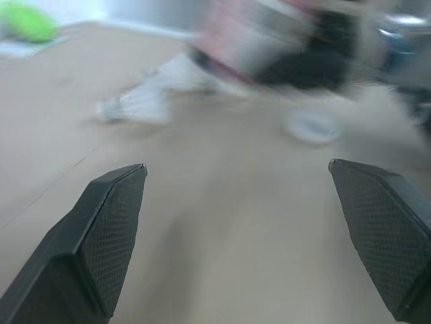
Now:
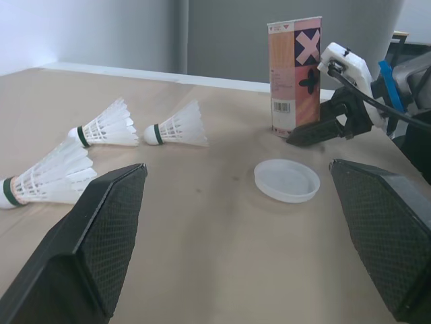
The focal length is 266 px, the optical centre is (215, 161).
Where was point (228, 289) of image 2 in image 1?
[269, 185]
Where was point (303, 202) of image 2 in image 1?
[327, 144]
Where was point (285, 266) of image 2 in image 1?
[309, 179]
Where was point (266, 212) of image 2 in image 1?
[297, 146]
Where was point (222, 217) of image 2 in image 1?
[264, 145]
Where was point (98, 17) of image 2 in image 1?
out of view
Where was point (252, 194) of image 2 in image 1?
[287, 133]
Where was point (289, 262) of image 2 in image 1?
[313, 177]
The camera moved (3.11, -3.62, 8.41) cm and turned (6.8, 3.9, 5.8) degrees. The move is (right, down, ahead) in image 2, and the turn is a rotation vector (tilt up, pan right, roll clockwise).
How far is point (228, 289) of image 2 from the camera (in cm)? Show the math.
Same point in image 1: (269, 185)
Lens distortion: small
Corrected for the turn = (269, 185) rotated by (-6.8, -3.9, -5.8) degrees = (255, 212)
Shift in y = 212 - 289 = -77 px
Pixels from centre = 212 - 161 = 51 px
Depth = (focal length · move down - pixels from centre · move ahead) / shift = (266 · (-3.62) - 51 · 8.41) / (-77) = (-962.92 - 428.91) / (-77) = -1391.83 / (-77) = 18.1 cm
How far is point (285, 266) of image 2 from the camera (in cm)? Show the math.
Same point in image 1: (309, 179)
Lens distortion: small
Corrected for the turn = (309, 179) rotated by (-6.8, -3.9, -5.8) degrees = (293, 202)
Shift in y = 202 - 266 = -64 px
Pixels from centre = 202 - 161 = 41 px
Depth = (focal length · move down - pixels from centre · move ahead) / shift = (266 · (-3.62) - 41 · 8.41) / (-64) = (-962.92 - 344.81) / (-64) = -1307.73 / (-64) = 20.4 cm
